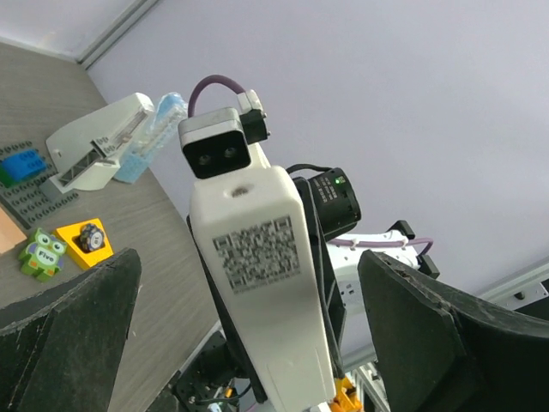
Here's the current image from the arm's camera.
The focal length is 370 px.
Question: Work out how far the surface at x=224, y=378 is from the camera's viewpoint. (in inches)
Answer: The depth is 26 inches.

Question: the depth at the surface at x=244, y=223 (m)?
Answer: It's 0.11 metres away.

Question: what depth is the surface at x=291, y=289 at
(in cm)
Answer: Estimated at 14 centimetres.

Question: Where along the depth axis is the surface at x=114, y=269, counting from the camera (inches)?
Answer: 4 inches or so.

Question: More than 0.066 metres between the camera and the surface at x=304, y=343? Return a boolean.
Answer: true

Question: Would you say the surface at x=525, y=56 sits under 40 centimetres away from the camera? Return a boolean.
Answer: false

